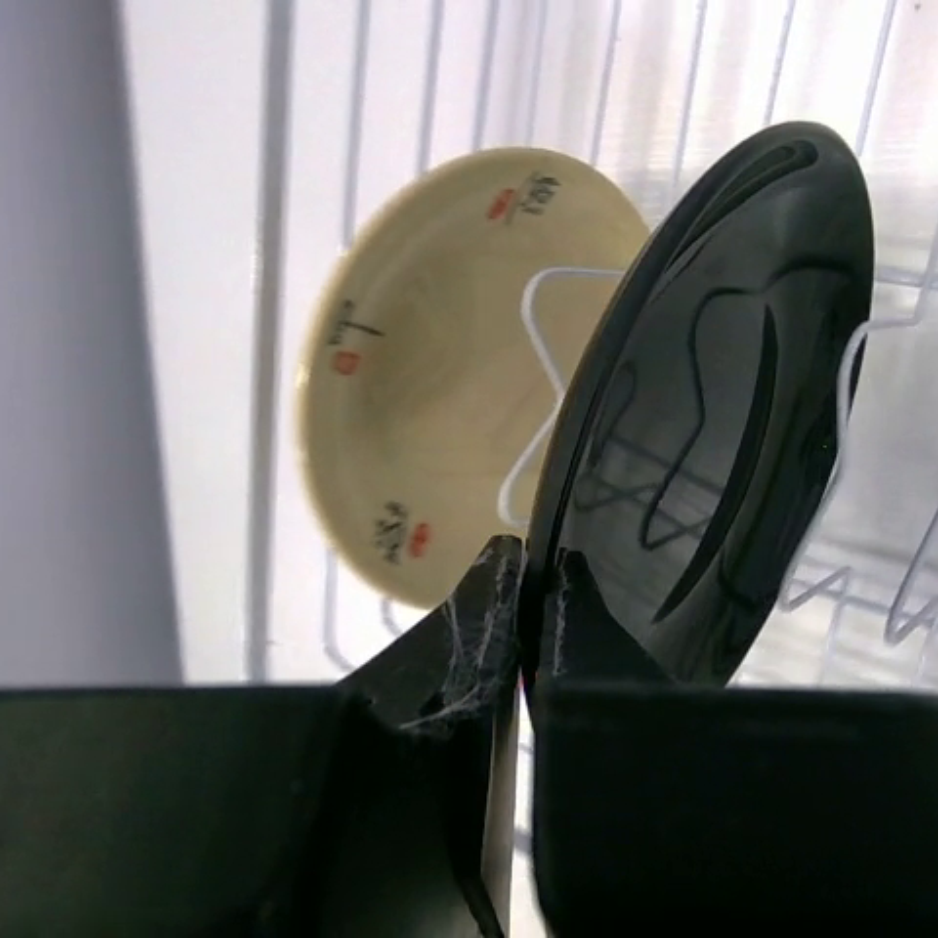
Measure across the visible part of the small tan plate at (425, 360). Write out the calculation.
Actual size ≈ 13.4 cm
Edge pixels: (355, 573), (533, 150)
Size in the image = √((533 - 355)² + (573 - 150)²) = 459 px
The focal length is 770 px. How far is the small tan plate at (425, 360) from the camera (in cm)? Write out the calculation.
Distance = focal length · actual size / size in the image = 770 · 13.4 / 459 = 22.5 cm
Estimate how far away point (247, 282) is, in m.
0.394
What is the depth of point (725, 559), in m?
0.212
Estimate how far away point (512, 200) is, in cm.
22.3
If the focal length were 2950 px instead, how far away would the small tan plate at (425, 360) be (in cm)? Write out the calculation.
Distance = focal length · actual size / size in the image = 2950 · 13.4 / 459 = 86.1 cm
